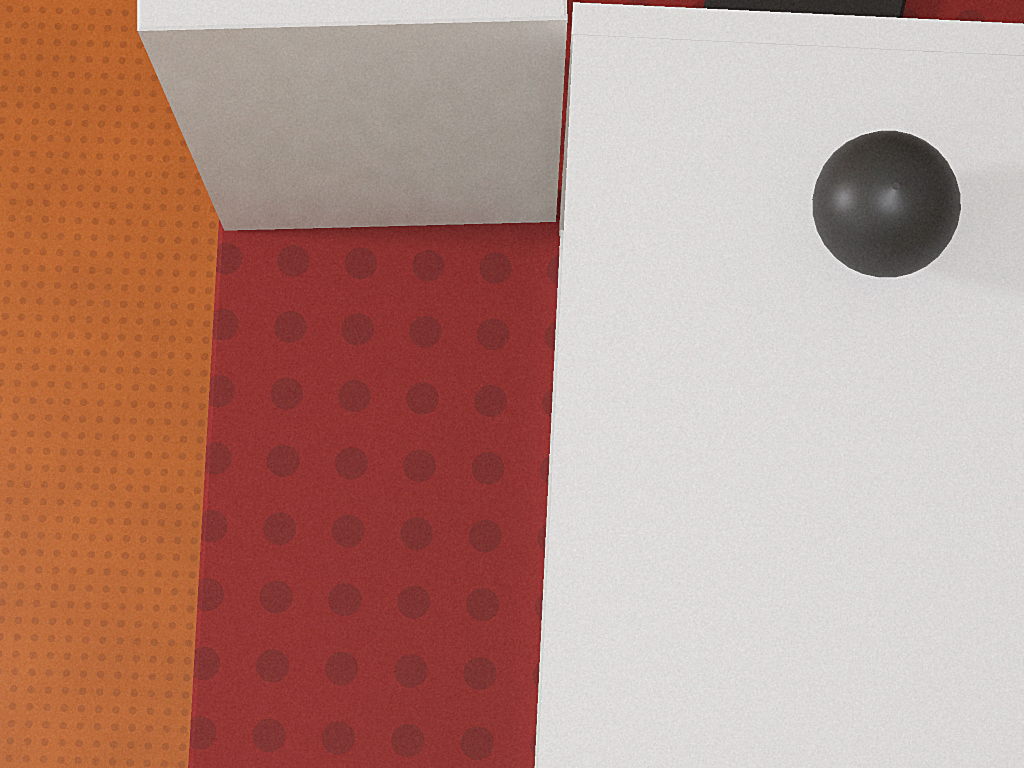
A gripper closing on the ball needs an opening of about 4.2 cm.
The image puts the ball at a depth of 81.5 cm.
